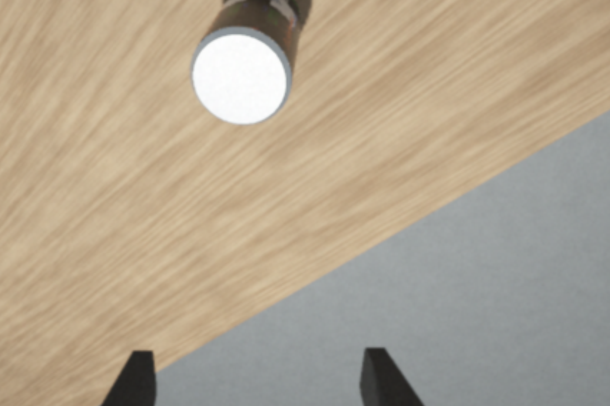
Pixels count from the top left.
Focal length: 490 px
Operator: Is the separation between the can and the tool tip below 30cm? (Y/N)
Robot: Y
Operator: Is the separation between the spot at pixel (301, 40) and the tool tip below 90cm? (Y/N)
Robot: Y
